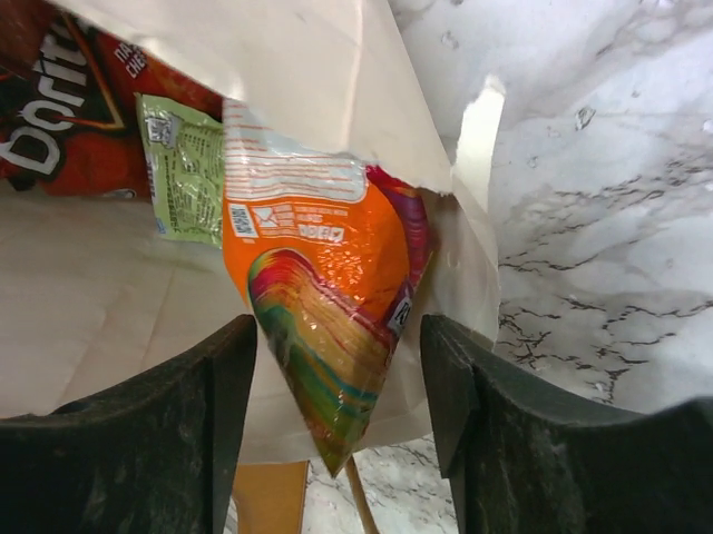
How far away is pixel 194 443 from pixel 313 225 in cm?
7.1

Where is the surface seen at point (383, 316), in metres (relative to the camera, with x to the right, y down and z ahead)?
(0.007, 0.014, 0.131)

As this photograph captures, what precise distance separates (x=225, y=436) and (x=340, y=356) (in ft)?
0.13

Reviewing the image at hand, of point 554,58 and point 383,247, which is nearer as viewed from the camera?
point 383,247

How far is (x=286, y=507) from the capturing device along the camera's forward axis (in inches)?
10.26

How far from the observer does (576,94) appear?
6.79 inches

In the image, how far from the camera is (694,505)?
1.39 inches

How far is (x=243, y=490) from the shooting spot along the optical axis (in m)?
0.23

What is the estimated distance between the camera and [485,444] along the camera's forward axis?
0.258ft

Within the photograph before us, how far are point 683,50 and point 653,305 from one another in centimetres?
8.9

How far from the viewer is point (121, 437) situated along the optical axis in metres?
0.06

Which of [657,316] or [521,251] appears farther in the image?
[521,251]

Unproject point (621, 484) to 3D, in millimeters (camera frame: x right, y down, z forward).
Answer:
(27, 22, 44)

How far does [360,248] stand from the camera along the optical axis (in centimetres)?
12.9

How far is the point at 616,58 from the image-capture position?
163 millimetres

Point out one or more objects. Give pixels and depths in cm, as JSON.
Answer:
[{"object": "lime packet", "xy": [185, 167], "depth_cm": 26.9}, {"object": "red chip bag", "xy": [67, 122], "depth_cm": 24.8}, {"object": "orange packet", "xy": [324, 313], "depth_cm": 13.3}]

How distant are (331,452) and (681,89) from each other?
0.552 ft
